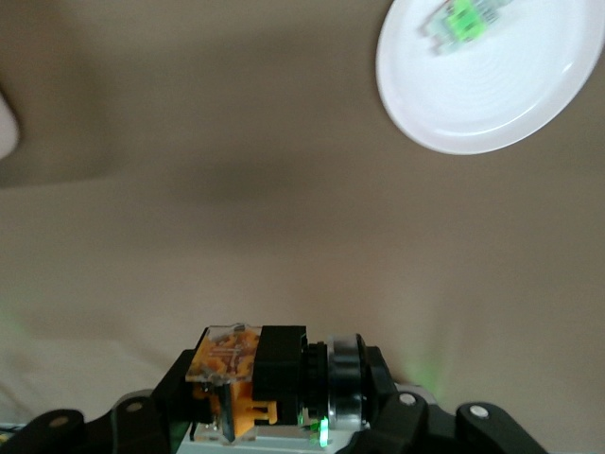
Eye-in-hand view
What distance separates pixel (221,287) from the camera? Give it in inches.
Pixel (221,287) sits about 21.4 in away.

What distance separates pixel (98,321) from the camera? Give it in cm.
About 62.6 cm.

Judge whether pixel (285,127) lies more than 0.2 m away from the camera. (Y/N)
Y.

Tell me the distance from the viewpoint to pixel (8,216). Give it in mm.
514 mm, roughly.

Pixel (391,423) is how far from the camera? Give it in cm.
9.9 cm.

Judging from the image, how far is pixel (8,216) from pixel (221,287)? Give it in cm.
roughly 31.6 cm

